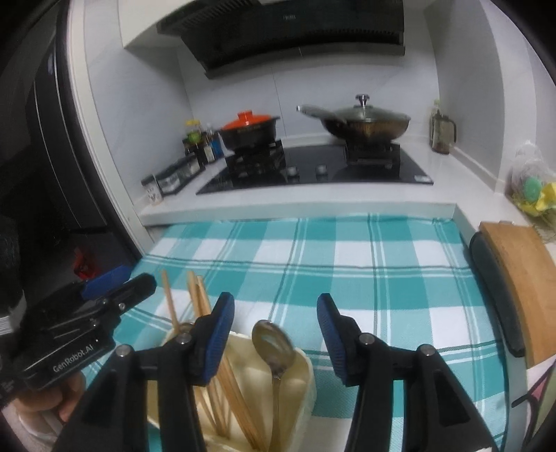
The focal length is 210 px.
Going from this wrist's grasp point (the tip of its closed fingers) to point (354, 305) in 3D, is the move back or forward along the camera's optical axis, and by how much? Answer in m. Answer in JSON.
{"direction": "forward", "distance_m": 0.191}

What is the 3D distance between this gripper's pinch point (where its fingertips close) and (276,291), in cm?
25.6

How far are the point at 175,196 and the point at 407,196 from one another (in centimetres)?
76.3

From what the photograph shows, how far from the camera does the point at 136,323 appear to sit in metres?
0.369

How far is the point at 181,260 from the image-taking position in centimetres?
51.0

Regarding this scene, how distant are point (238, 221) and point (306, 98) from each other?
67.4 cm

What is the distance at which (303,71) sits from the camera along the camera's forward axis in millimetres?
719

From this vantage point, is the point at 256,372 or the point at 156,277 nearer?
the point at 256,372

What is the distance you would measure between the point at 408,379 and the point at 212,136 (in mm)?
1114

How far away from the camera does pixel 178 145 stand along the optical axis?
0.881 metres

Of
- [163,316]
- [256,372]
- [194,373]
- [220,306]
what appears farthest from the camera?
[163,316]

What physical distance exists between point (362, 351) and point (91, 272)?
6.321 feet

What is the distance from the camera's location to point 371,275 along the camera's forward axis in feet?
1.171

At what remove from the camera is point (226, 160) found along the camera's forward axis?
0.746 m

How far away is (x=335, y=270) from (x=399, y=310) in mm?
144

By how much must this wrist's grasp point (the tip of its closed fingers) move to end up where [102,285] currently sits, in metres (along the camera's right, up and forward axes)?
(-0.163, -0.005, 0.020)

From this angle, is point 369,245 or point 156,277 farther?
point 156,277

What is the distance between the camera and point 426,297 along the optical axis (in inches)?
11.34

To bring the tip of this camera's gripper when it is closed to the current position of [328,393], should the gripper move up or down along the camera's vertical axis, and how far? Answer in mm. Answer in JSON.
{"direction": "down", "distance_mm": 164}

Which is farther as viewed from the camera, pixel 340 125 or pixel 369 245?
pixel 340 125

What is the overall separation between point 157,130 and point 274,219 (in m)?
0.694

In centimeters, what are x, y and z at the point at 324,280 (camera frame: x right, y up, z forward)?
(9.0, -7.3, 37.5)

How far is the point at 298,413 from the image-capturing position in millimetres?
123

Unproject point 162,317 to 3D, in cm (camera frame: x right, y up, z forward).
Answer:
(-22.9, -15.7, 37.3)

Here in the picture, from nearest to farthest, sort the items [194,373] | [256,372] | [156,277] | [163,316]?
[194,373] → [256,372] → [163,316] → [156,277]

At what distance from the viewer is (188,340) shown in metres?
0.076

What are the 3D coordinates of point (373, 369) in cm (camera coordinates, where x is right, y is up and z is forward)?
(3.5, -4.6, 6.0)
